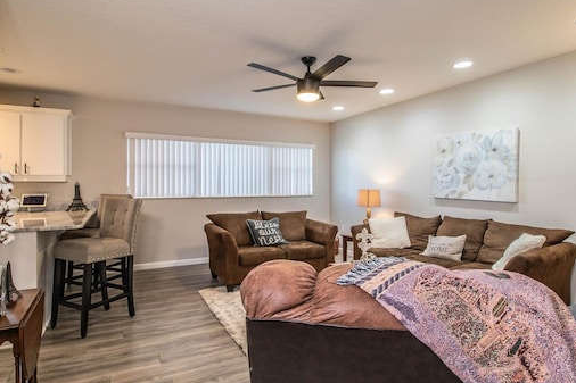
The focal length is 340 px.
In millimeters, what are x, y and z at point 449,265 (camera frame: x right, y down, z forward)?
(1677, 769, 3520)

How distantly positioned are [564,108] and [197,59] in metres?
3.66

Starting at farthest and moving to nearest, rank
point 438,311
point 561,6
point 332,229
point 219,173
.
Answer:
point 219,173 → point 332,229 → point 561,6 → point 438,311

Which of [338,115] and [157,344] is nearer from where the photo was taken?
[157,344]

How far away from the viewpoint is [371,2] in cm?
232

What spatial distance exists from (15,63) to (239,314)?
11.4 ft

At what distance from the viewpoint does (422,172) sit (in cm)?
485

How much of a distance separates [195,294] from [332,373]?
10.8 ft

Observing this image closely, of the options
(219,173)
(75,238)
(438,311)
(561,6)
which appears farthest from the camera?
(219,173)

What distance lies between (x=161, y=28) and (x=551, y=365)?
3.12 metres

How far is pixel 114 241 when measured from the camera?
3.31m

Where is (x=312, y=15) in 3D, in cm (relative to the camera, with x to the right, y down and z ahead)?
(18, -130, 249)

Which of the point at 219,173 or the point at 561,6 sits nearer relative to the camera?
the point at 561,6

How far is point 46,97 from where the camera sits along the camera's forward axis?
473 centimetres

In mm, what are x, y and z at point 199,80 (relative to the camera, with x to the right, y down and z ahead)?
(-1058, -1341, 4082)

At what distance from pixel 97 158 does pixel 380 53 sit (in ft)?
13.7

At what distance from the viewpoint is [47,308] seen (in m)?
3.19

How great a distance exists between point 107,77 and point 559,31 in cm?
454

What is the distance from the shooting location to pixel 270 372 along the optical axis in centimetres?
115

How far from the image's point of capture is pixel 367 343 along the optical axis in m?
1.05

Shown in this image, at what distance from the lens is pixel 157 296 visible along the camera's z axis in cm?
403

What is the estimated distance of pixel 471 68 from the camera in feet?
12.1
